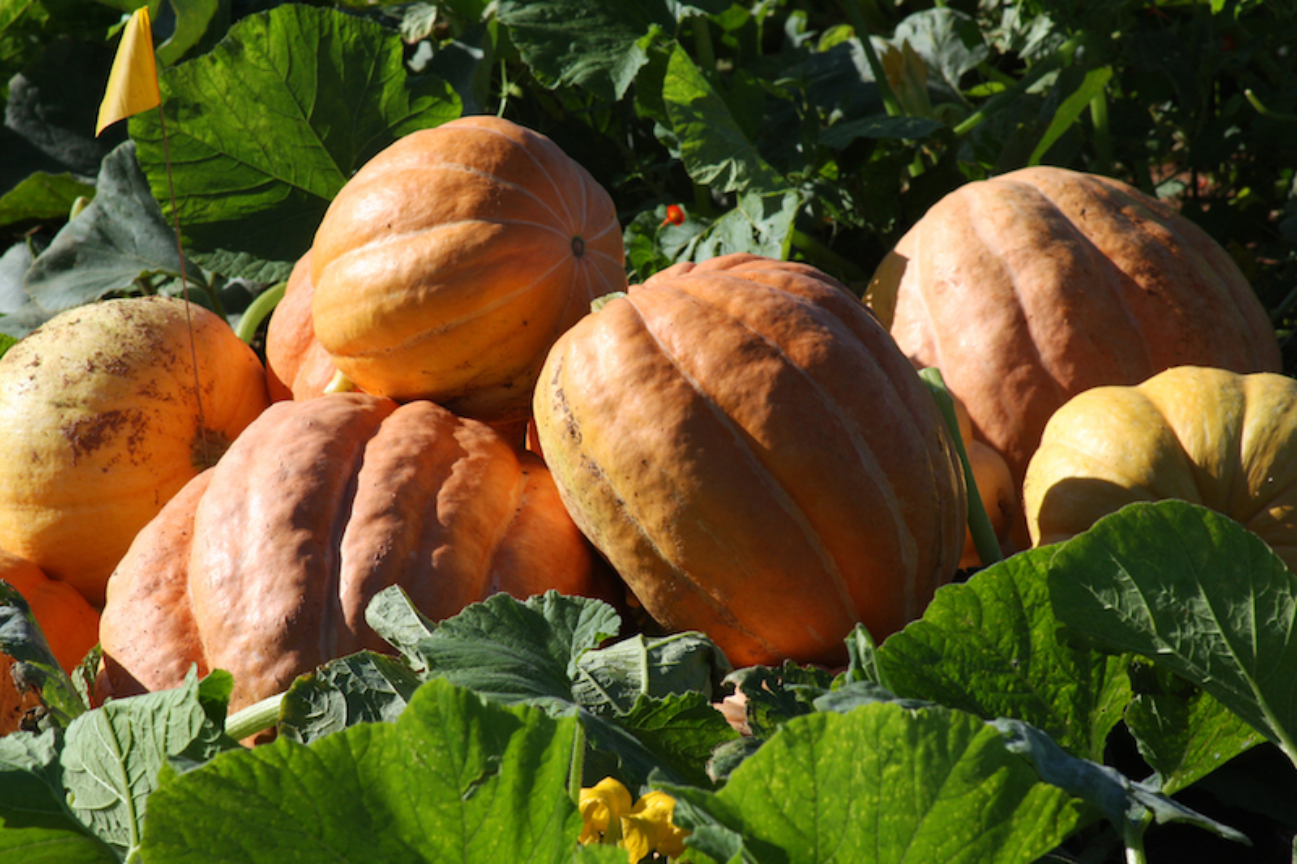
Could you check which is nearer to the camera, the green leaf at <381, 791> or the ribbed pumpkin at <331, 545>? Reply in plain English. Measured from the camera, the closer of the green leaf at <381, 791> and the ribbed pumpkin at <331, 545> is the green leaf.
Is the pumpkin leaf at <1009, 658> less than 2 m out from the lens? yes
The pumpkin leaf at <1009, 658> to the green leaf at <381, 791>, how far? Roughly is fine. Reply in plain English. The vector from the pumpkin leaf at <1009, 658> to the green leaf at <381, 791> has a length of 0.5 m.
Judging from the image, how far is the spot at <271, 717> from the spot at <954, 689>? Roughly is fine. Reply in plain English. Straight-line distance, the spot at <271, 717> to the spot at <954, 689>: 0.6 m.
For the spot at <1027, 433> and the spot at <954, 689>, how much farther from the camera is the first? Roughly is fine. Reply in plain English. Compared with the spot at <954, 689>, the spot at <1027, 433> is farther from the lens by 0.6 m.
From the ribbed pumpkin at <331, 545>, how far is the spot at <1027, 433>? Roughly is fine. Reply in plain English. Going straight from the ribbed pumpkin at <331, 545> to the spot at <1027, 433> covers 0.9 m.
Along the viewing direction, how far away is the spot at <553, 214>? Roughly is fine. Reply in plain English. The spot at <553, 214> appears at a camera distance of 1.9 m.
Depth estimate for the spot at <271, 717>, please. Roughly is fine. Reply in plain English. Looking through the camera, the spot at <271, 717> is about 1.5 m away.
